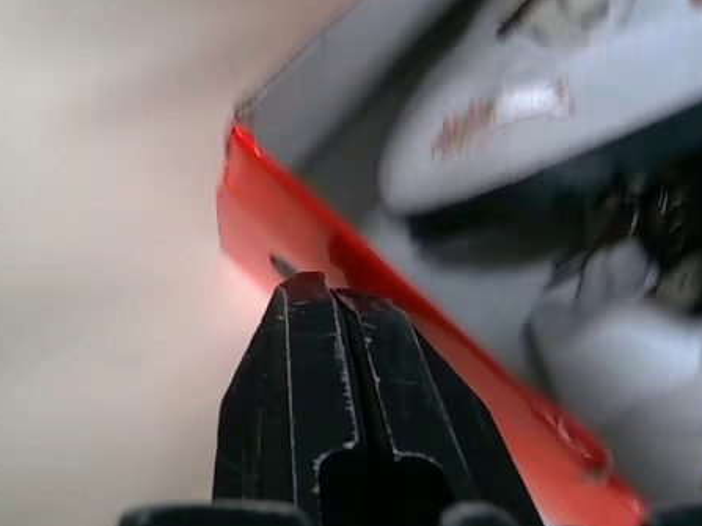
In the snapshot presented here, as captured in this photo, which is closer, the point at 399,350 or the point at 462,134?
the point at 399,350

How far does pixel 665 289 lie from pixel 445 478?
9.2 cm

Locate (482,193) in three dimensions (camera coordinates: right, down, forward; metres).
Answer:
(0.026, -0.014, 0.126)

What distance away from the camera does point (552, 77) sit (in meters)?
0.124

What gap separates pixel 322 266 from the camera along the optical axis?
0.106 meters

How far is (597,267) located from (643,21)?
5.1cm

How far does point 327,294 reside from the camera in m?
0.083

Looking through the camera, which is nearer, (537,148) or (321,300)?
(321,300)

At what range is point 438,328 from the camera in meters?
0.096

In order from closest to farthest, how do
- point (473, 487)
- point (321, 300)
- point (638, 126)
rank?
1. point (473, 487)
2. point (321, 300)
3. point (638, 126)

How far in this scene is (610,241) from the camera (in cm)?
14.4

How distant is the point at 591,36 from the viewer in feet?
0.412

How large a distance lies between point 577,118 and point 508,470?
0.079 metres

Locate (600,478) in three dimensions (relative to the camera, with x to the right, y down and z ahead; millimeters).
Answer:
(38, 33, 98)

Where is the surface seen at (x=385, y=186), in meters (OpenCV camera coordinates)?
(0.007, -0.017, 0.137)

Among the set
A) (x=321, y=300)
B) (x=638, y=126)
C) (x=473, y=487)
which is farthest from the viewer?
(x=638, y=126)

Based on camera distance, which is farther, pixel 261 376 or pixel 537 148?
pixel 537 148

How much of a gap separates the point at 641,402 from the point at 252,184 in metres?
0.082

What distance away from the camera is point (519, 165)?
0.403 feet

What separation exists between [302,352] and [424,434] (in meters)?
0.016

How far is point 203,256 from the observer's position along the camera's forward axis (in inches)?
5.88

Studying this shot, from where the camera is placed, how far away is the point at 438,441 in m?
0.064

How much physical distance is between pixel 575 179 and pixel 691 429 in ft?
0.162
